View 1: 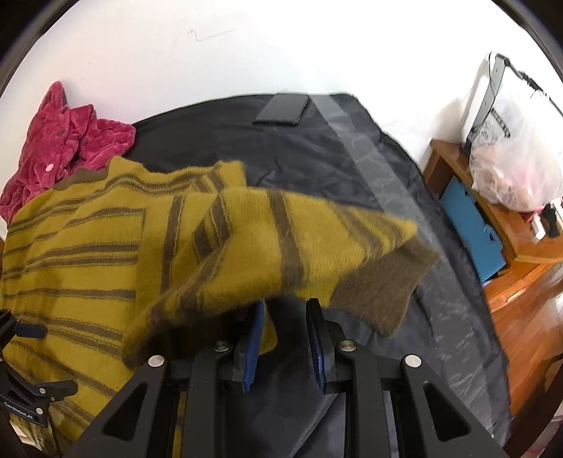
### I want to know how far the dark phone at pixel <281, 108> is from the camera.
I'd estimate 0.346m.

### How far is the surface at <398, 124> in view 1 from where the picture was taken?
That's 0.492m.

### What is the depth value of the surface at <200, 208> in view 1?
About 0.175m.

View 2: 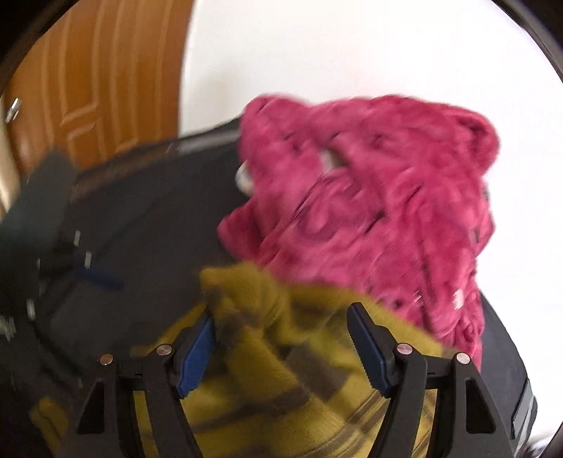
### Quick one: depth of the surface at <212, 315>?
About 0.099m from the camera.

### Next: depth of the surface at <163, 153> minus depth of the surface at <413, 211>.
Around 0.170m deeper.

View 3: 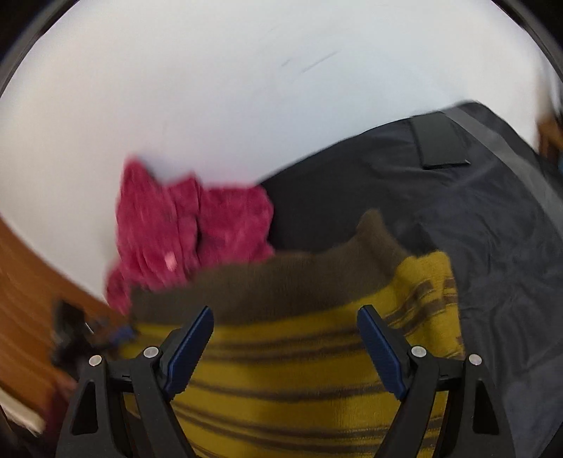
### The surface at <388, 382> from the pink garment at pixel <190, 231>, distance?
Estimated: 0.342m.

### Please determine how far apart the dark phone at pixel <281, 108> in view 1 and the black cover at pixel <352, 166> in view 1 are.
The distance is about 0.201m.

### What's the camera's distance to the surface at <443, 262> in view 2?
Looks like 0.176m.

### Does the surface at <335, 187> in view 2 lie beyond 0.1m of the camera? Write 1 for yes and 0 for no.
1

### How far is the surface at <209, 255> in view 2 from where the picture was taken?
Around 0.227m.

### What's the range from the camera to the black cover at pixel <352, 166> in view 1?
About 0.252m.

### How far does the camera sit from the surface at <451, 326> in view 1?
About 0.141m from the camera.

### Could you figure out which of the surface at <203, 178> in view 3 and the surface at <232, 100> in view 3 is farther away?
Looks like the surface at <203, 178> in view 3.

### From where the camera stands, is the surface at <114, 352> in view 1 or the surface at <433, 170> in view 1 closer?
The surface at <114, 352> in view 1 is closer.

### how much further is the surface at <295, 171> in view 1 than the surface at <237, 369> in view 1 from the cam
About 0.184m further away.

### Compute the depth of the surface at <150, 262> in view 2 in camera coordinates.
0.204m.

